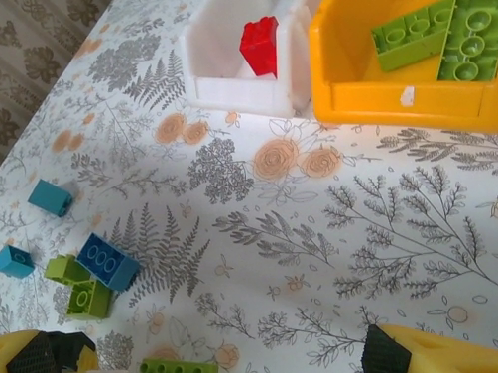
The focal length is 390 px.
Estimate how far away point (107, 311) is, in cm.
35.5
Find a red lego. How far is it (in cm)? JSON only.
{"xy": [256, 44], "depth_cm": 34.8}
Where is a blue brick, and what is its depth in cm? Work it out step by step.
Position in the image: (106, 262)
Endpoints: (97, 278), (117, 249)
Size in the image = √((117 − 97)² + (278 − 249)²) = 35 px
True size ≈ 3.3 cm
Depth = focal length × true size / size in the image = 390 × 3.3 / 35 = 36.8 cm
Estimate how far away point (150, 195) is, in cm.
39.7
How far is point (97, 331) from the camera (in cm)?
35.1
